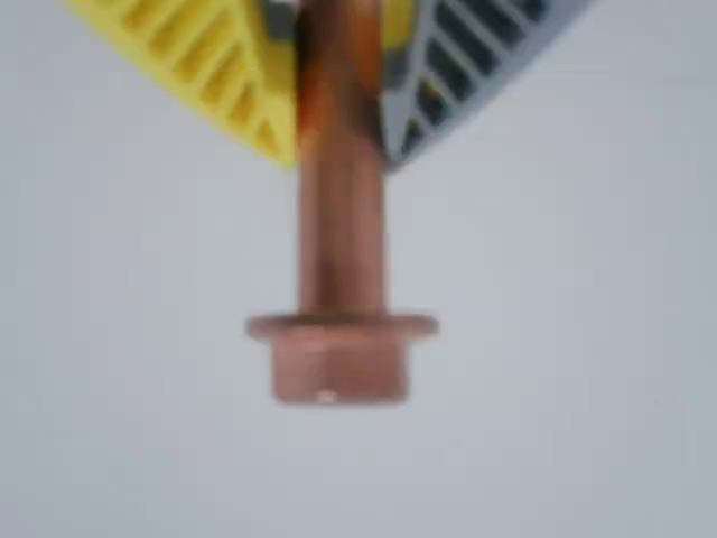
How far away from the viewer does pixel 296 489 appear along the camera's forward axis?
0.395 m

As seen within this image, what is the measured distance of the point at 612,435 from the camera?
1.318 ft

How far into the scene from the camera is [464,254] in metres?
0.395

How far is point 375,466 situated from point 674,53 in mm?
388

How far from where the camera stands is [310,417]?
39.6 centimetres

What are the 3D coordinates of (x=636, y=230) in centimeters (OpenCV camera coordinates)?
(22.3, -2.5, 39.3)

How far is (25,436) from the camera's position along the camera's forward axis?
0.395 metres

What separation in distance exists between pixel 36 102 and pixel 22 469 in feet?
0.921

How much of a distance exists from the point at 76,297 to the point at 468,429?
1.045ft

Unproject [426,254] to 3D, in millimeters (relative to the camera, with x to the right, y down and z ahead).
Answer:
(62, -6, 395)

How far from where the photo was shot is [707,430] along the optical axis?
39.9 centimetres

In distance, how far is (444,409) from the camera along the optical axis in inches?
15.76

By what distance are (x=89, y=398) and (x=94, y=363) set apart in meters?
0.027

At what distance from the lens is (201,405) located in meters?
0.392

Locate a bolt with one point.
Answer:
(340, 280)
